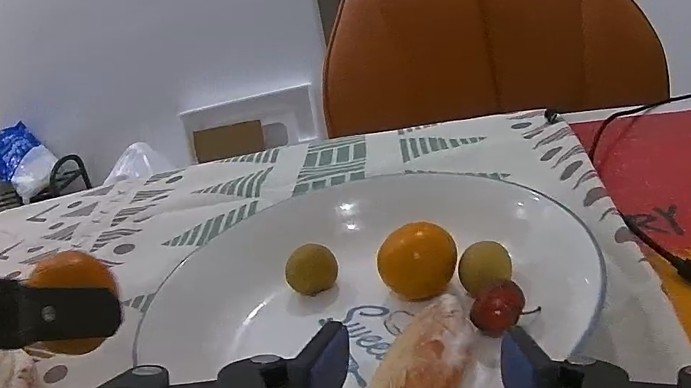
Query: If this photo were cut into a left photo and a right photo, which one, right or left, would the white plate at (225, 307) mostly be missing from?
Result: right
Query: Would the white plate at (225, 307) appear on the left or right if this photo were shown mirrored?
Result: right
